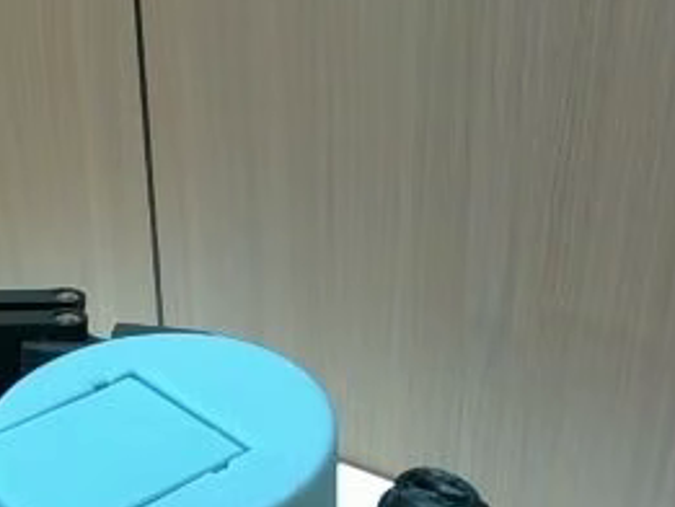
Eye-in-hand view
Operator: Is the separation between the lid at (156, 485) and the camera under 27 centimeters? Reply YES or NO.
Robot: YES.
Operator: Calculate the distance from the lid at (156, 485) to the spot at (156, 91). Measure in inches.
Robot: Approximately 20.9 inches.
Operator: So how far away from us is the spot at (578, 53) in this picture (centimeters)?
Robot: 49.2 centimeters from the camera.
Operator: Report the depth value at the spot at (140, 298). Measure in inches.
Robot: Maybe 27.4 inches.
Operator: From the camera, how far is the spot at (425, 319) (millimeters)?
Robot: Estimated at 584 millimeters.
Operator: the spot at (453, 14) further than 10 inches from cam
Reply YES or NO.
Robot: YES.
